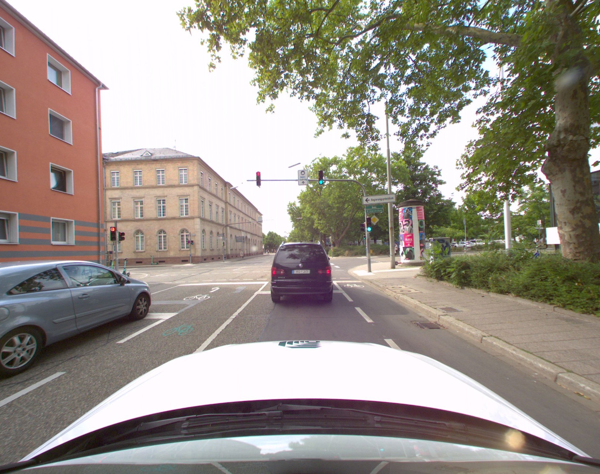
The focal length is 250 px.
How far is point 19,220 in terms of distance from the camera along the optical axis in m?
11.1

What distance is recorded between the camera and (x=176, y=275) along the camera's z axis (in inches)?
668

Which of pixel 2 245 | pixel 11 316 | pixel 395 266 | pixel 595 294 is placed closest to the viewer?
pixel 11 316

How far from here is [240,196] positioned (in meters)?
55.1

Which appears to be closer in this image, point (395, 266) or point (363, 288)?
point (363, 288)

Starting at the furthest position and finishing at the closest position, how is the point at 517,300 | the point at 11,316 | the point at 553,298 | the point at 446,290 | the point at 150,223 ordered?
the point at 150,223 → the point at 446,290 → the point at 517,300 → the point at 553,298 → the point at 11,316

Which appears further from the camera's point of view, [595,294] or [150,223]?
[150,223]

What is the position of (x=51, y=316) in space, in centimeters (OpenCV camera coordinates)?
(-361, 114, 358)

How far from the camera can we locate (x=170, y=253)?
32.4m

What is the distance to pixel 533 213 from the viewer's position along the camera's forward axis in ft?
129

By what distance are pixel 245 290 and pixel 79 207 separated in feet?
40.1

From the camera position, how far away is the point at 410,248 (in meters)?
16.1

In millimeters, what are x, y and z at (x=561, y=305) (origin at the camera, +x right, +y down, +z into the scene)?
(5004, 1308, 4909)

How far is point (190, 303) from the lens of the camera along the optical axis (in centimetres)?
718

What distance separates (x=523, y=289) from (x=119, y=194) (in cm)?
3976

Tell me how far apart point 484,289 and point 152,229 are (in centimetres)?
3531

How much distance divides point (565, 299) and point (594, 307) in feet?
1.25

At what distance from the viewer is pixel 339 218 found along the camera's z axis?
38354 millimetres

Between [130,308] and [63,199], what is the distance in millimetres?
12605

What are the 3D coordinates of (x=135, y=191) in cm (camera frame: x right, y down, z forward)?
(-2140, -577, 3277)

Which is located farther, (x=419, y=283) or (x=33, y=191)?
(x=33, y=191)

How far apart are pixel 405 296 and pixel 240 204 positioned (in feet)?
170

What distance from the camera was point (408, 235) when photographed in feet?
53.2
